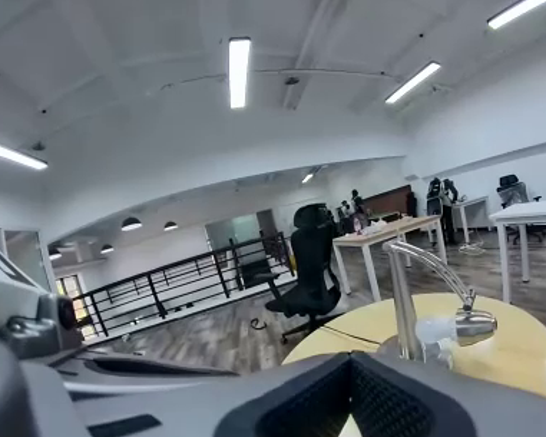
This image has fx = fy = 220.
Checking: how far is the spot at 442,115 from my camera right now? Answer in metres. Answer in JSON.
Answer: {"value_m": 3.440}
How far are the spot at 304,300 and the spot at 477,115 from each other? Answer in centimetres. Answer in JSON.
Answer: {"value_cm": 437.6}
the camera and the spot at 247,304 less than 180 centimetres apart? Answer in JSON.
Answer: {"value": false}
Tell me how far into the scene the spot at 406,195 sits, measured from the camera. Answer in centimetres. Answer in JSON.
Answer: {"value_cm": 514.2}
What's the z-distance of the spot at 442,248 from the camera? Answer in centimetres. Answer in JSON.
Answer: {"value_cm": 204.0}
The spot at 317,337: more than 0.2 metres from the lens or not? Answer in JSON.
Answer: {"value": true}
